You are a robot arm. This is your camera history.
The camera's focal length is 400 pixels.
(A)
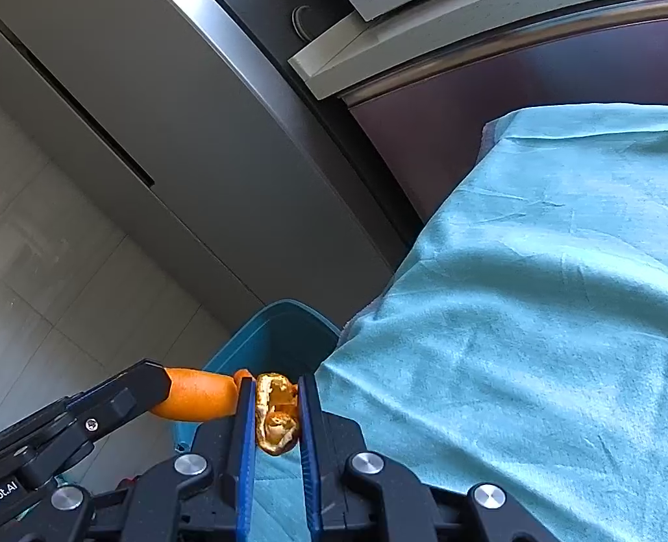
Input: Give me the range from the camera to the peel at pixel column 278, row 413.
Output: The camera is 11.3cm from the peel at pixel column 278, row 413.
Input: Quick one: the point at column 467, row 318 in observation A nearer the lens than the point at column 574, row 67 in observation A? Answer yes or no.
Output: yes
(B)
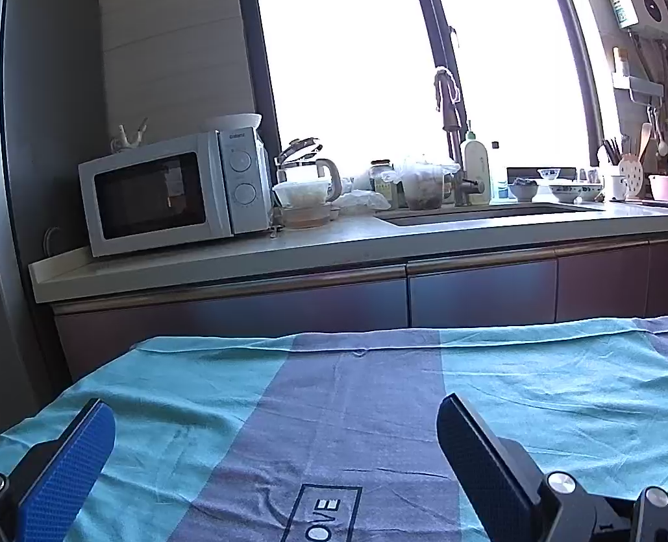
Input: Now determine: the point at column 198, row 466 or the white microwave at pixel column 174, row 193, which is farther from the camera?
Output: The farther one is the white microwave at pixel column 174, row 193.
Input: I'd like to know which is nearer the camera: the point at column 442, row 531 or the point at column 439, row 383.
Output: Should be the point at column 442, row 531.
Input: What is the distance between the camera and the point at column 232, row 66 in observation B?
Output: Looks like 114.5cm.
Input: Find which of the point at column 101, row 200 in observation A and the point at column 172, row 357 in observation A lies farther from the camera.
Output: I think the point at column 172, row 357 in observation A.
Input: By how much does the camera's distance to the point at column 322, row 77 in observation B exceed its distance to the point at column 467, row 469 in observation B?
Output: 120.5cm, approximately.
